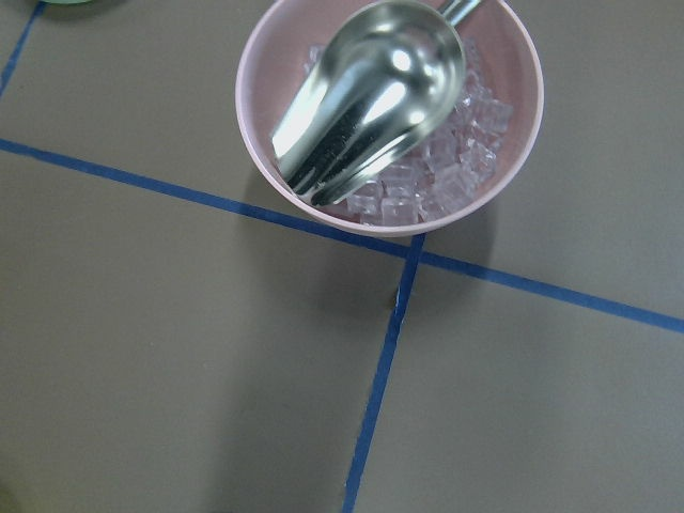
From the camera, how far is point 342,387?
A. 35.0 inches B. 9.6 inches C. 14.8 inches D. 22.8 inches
C.
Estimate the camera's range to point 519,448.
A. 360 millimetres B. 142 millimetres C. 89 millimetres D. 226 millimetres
A.
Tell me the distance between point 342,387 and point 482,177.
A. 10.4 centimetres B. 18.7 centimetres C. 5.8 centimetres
B.
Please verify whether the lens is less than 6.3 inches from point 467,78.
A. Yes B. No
B.
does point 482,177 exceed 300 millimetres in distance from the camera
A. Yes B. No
A.
